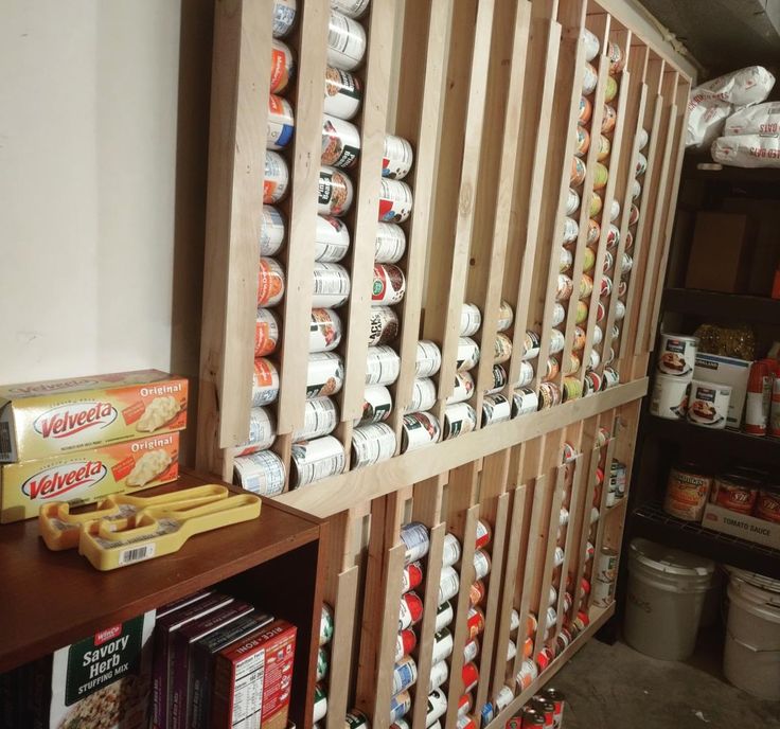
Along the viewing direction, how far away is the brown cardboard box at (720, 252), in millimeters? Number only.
3660
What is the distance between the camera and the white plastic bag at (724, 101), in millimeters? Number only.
3491
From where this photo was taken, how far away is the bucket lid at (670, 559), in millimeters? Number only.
3777
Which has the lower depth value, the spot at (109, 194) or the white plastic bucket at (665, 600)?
spot at (109, 194)
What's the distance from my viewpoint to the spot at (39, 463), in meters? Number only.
2.033
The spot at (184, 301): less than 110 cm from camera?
No
